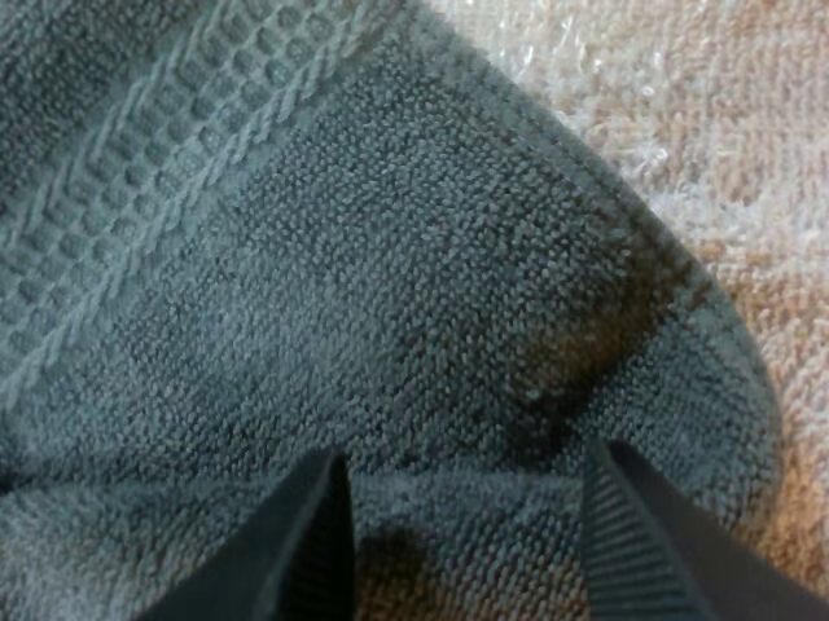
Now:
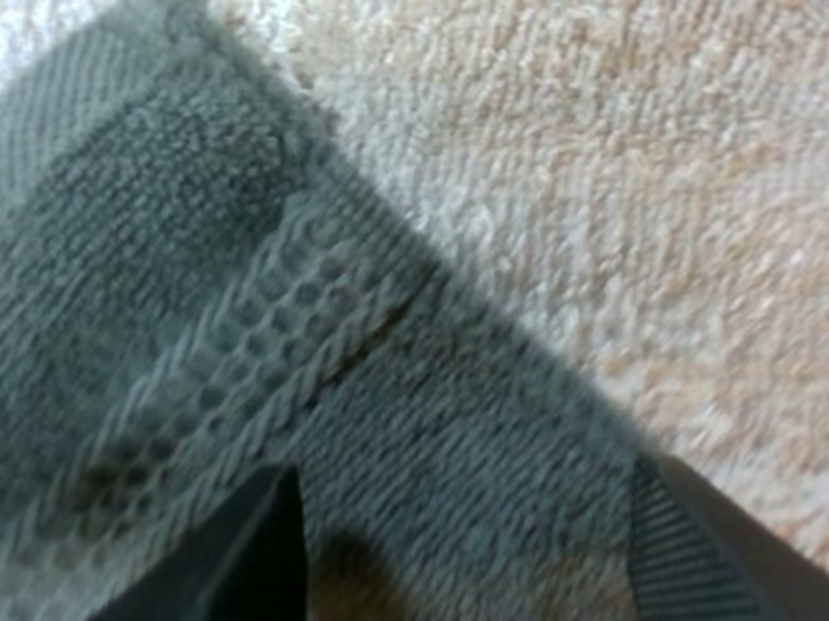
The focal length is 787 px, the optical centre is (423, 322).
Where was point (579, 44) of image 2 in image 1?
out of view
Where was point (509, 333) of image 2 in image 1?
[472, 59]
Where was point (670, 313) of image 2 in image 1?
[618, 54]
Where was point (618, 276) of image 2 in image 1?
[572, 16]
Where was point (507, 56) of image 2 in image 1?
out of view
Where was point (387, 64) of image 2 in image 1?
out of view
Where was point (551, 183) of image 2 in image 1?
out of view
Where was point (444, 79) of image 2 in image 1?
out of view
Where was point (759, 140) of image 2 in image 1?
out of view
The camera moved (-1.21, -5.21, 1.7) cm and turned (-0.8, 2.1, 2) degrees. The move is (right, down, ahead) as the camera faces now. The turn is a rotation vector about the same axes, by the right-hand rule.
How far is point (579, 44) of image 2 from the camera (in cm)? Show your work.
Same point in image 1: out of view, so can't triangulate
Depth ≈ 12.7 cm
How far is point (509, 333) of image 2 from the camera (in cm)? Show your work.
Same point in image 1: (472, 59)
Lens distortion: small
With the camera's turn undone = (472, 59) rotated by (0.8, -2.1, -2) degrees = (434, 46)
Shift in y = 46 - 333 = -287 px
Pixels from centre = 46 - 322 = -276 px
Depth = (focal length * move down - pixels from centre * move ahead) / shift = (787 * (-5.21) - (-276) * 1.7) / (-287) = (-4100.27 - (-469.2)) / (-287) = -3631.07 / (-287) = 12.7 cm
